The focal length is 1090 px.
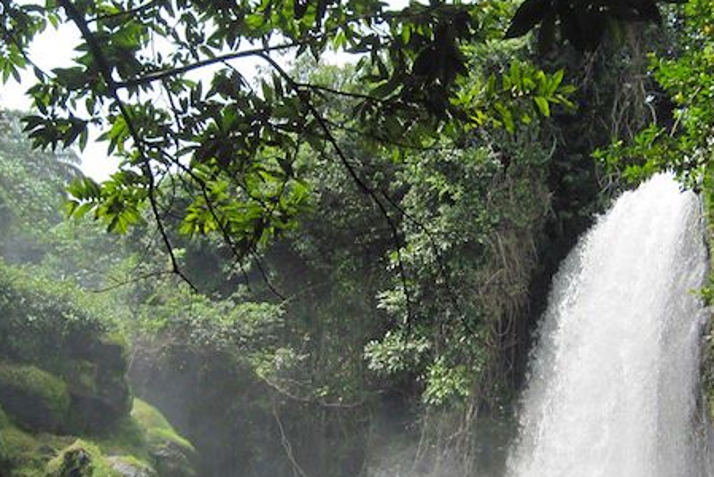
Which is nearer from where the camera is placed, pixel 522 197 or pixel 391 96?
pixel 391 96

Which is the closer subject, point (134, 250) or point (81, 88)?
point (81, 88)

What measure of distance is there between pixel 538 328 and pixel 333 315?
13.7ft

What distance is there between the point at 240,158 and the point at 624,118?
14.1 m

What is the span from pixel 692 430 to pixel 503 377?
3898 mm

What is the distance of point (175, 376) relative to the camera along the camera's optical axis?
20.3 m

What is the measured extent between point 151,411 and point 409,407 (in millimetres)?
4362

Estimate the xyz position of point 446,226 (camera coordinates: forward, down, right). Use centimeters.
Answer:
(1608, -18, 132)

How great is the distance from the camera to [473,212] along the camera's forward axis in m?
16.2

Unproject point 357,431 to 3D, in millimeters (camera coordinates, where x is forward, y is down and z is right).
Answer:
(19373, 3386, 13)

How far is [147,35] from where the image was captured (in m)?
4.09

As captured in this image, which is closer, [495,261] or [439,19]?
[439,19]

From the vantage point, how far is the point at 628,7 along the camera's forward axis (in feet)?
7.32

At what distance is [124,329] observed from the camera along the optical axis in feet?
64.6

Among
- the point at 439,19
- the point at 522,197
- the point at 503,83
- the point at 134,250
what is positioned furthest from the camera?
the point at 134,250

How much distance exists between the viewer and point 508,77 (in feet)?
11.5

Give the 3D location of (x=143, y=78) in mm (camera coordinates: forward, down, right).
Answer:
(2917, -424, -562)

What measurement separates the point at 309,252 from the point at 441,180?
145 inches

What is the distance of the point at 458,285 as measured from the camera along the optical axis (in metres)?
15.9

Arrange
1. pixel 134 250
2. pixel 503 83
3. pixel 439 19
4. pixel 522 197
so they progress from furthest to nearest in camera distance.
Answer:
pixel 134 250
pixel 522 197
pixel 503 83
pixel 439 19

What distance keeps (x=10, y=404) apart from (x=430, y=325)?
6236 mm

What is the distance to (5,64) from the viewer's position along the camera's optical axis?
4.20m

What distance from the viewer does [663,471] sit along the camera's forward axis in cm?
1349
